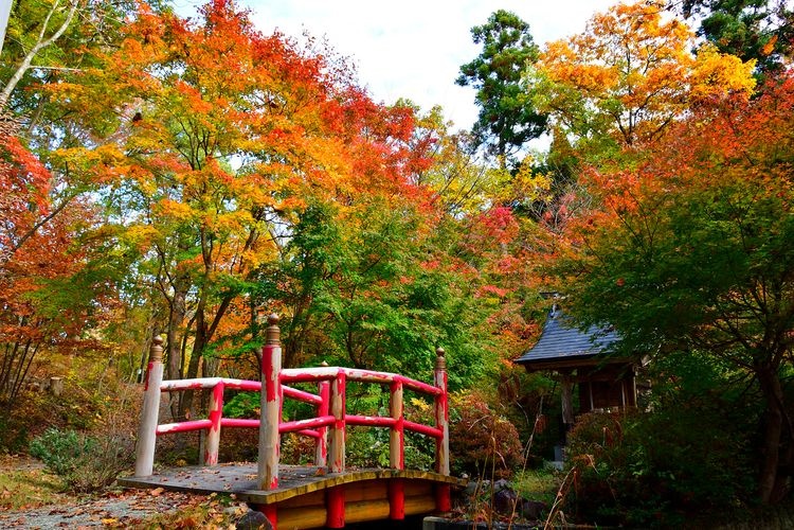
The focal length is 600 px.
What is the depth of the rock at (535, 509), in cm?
824.2
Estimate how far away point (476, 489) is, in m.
9.008
